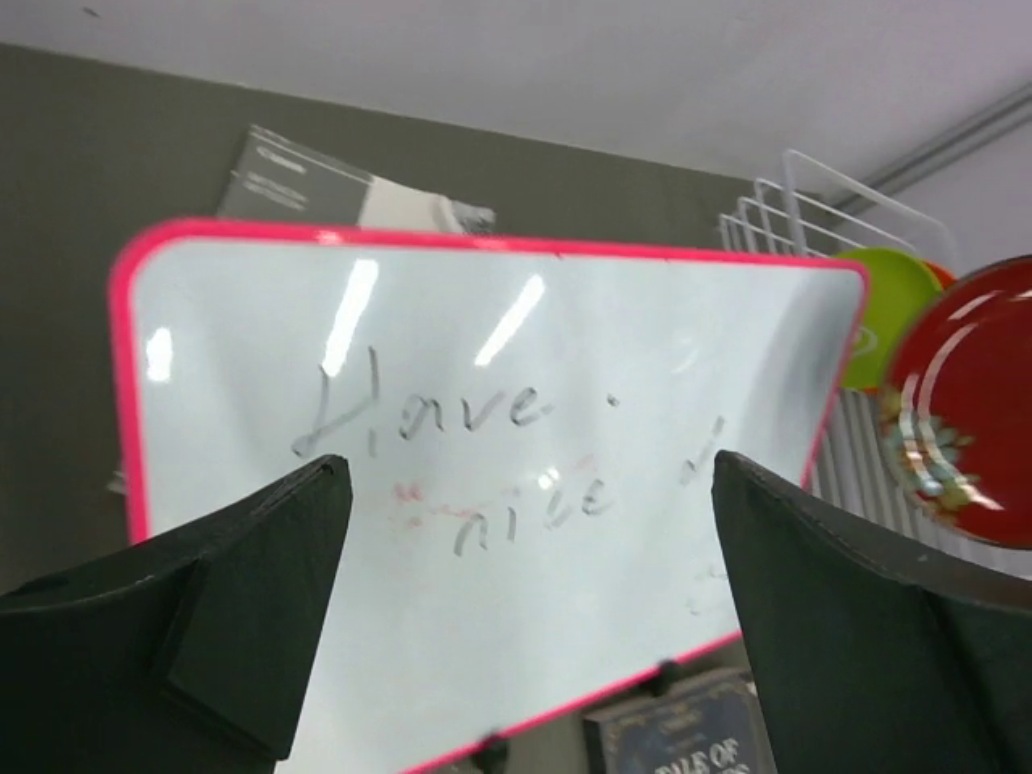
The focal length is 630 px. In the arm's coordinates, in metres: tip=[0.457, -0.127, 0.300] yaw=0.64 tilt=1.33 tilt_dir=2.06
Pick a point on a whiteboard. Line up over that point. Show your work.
Whiteboard: at (532, 402)
Going straight down, the gripper lands at: (291, 583)
Gap right in the picture ~ 0.067 m
Gap up in the picture ~ 0.070 m
Picture right, in the arm's axes = (cos(yaw), sin(yaw)) = (cos(0.64), sin(0.64)) = (0.802, 0.597)
Picture up, in the arm's axes = (-sin(yaw), cos(yaw)) = (-0.597, 0.802)
Move = gap right * picture right + gap up * picture up = 0.067 * (0.802, 0.597) + 0.070 * (-0.597, 0.802) = (0.012, 0.096) m
Target = tip + move = (0.457, -0.127) + (0.012, 0.096) = (0.469, -0.031) m
Distance to move = sqrt(0.012**2 + 0.096**2) = 0.097 m
Lined up to begin with (within 0.02 m)? 0.097 >= 0.02, so no
